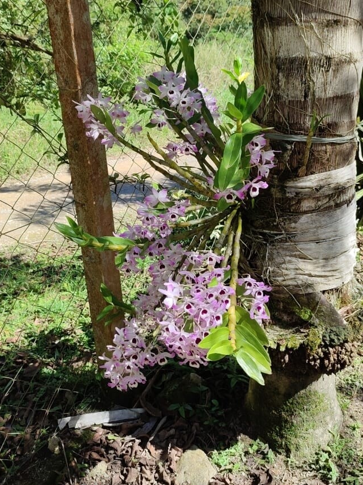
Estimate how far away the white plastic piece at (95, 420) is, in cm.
212.3
